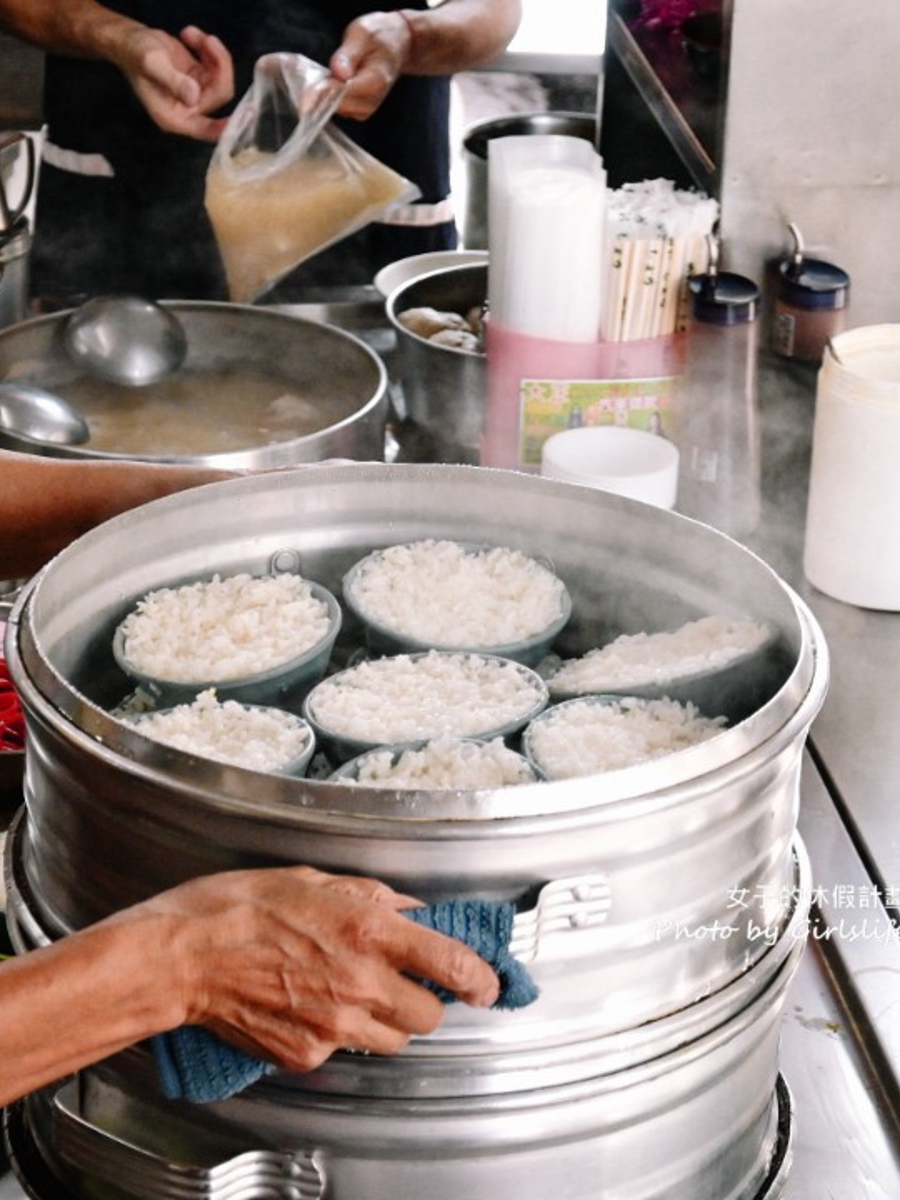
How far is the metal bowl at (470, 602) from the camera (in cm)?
181.8
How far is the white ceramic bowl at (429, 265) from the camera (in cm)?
338.9
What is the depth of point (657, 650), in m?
1.74
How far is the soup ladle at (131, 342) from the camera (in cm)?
304.9
